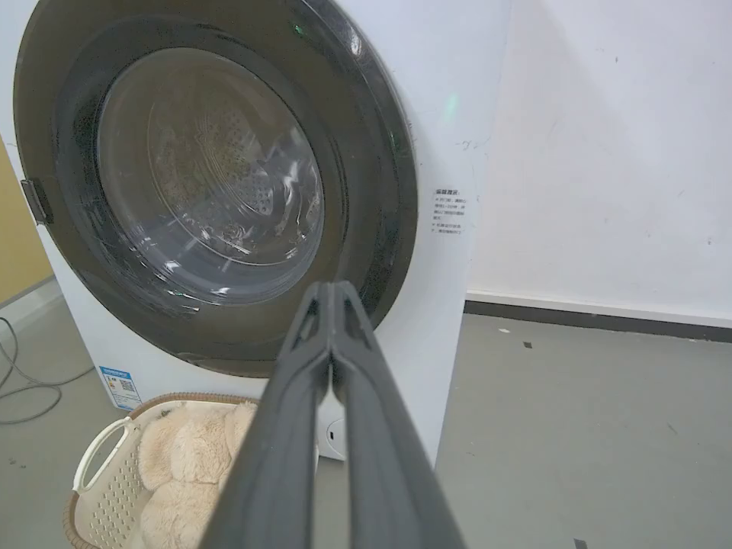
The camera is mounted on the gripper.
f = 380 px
Between pixel column 628, row 392 and pixel column 24, row 140, which is further from where the shot was taken?
1) pixel column 24, row 140 2) pixel column 628, row 392
2)
Is the distance from the camera to pixel column 577, row 270 greater than the distance to pixel column 104, row 126?
1) Yes 2) No
1)
Using depth, how far is pixel column 24, row 116 from pixel column 338, row 261?
1) 40.1 cm 2) 77.7 cm 3) 10.7 cm 4) 20.7 cm
1)
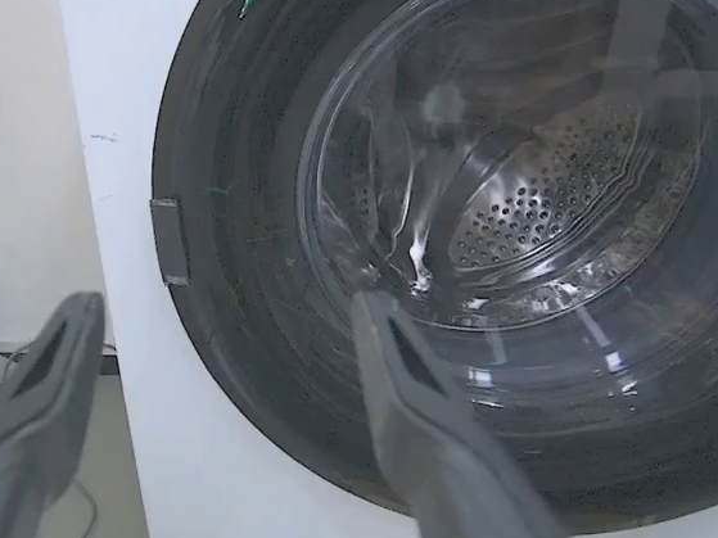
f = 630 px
Between pixel column 565, row 203 and pixel column 248, row 69, which is further from where the shot was taken?
1) pixel column 248, row 69 2) pixel column 565, row 203
2)
Is the distance from the camera to pixel column 439, row 203 greater than the distance to pixel column 294, row 89?
1) No 2) Yes
2)
Using depth, how far is pixel column 333, row 442 from pixel column 565, row 203?
1) 11.2 cm 2) 110.7 cm 3) 24.1 cm 4) 51.6 cm
3)
